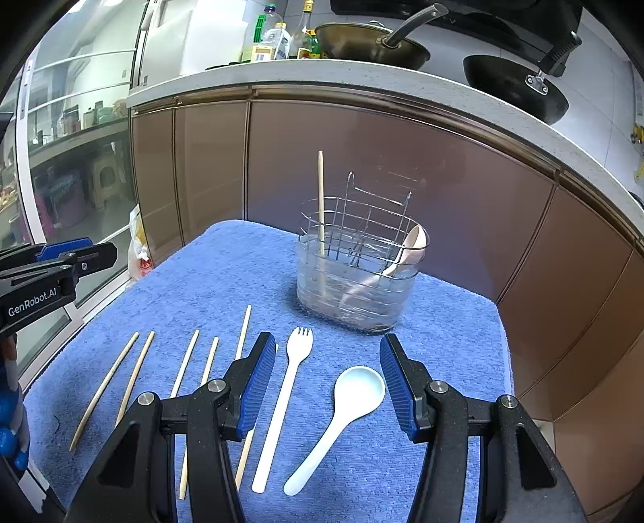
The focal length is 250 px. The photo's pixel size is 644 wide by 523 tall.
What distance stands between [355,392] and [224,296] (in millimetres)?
215

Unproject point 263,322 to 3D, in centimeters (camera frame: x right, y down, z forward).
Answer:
(-8.0, 6.0, 29.9)

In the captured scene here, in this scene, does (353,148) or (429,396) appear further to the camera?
(353,148)

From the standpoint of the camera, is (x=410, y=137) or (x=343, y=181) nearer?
(x=410, y=137)

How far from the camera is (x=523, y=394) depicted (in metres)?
0.488

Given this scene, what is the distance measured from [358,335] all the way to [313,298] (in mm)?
73

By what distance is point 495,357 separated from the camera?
11.33 inches

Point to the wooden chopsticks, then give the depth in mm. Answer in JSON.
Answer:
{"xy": [184, 364], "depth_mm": 226}

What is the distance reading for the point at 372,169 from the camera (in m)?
0.371

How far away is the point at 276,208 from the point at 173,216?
0.378 metres

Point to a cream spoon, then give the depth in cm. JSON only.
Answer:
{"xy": [411, 250], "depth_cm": 23.3}

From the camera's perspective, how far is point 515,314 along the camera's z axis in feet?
1.299

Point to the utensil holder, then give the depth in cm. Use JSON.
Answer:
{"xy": [358, 278], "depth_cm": 27.3}

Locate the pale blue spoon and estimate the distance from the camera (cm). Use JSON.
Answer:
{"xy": [342, 414], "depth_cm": 20.8}

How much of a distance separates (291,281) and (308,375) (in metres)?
0.159

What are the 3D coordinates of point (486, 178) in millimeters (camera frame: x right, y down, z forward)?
(244, -148, 304)

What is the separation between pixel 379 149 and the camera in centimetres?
34.9

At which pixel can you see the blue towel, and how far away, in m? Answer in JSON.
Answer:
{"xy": [250, 278], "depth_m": 0.363}

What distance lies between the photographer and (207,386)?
0.229 ft

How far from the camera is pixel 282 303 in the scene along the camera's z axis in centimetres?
33.0

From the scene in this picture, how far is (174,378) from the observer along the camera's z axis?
0.696 ft

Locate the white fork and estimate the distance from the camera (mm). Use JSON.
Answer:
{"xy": [284, 398], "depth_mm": 218}

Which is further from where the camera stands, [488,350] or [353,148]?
[353,148]
